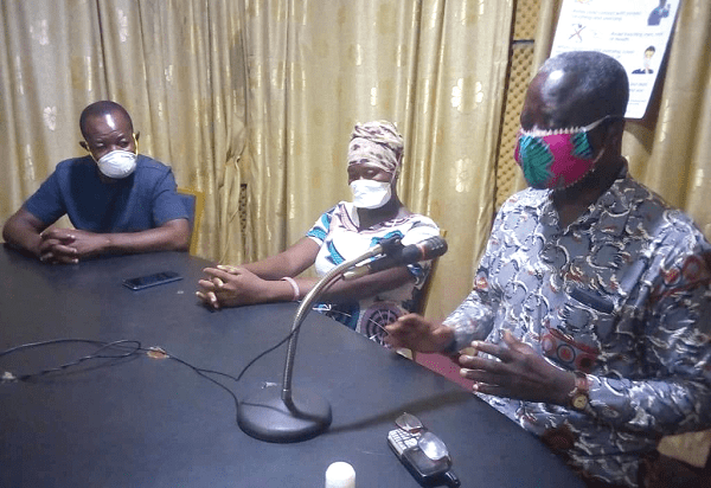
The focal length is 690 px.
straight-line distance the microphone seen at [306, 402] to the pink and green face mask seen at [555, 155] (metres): 0.7
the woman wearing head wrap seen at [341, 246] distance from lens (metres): 1.9
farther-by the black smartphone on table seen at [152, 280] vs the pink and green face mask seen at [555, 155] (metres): 0.4
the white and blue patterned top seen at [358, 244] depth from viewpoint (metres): 1.9
